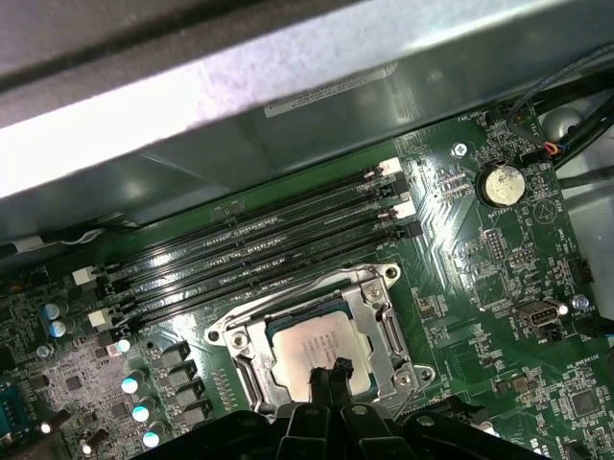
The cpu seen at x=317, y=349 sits 0.186 meters from the camera.
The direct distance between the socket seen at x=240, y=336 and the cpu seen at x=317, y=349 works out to 0.038 meters.
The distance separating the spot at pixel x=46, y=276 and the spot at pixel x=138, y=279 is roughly 0.047 meters.
